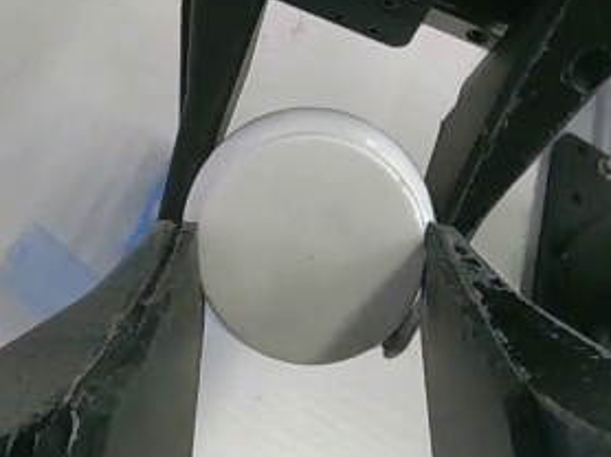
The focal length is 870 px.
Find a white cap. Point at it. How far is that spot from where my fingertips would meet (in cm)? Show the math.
Where the fingertips would meet: pixel (315, 242), depth ~ 14.9 cm
White cap: pixel (310, 207), depth ~ 14.3 cm
Forward = object depth - fingertip depth = 14.3 - 14.9 = -0.6 cm
Right of the fingertips ~ -0.1 cm
Down from the fingertips ~ -0.7 cm
Distance = sqrt(forward**2 + right**2 + down**2) = sqrt((-0.6)**2 + (-0.1)**2 + (-0.7)**2) = 0.9 cm
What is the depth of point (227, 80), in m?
0.178
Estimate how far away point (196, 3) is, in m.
0.173
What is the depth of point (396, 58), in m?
0.508
